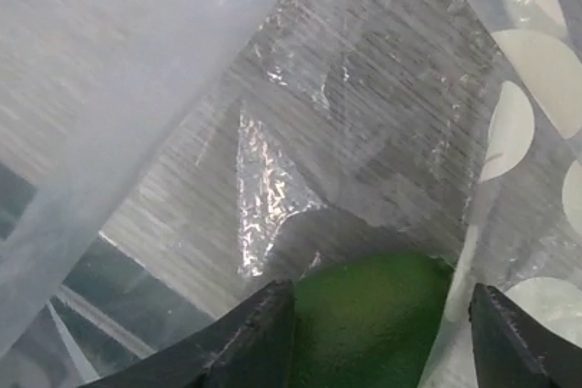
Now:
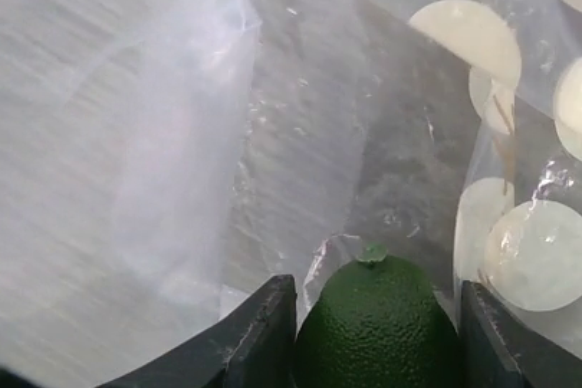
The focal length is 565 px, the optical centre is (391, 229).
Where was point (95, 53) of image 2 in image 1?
out of view
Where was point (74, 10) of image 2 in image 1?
out of view
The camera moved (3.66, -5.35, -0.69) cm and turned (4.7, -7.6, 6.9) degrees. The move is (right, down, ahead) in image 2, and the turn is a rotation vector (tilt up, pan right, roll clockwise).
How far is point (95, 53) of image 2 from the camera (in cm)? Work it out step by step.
Match in image 1: out of view, so can't triangulate
Depth ≈ 17.4 cm
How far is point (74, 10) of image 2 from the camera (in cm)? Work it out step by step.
Match in image 1: out of view, so can't triangulate
Depth ≈ 17.2 cm
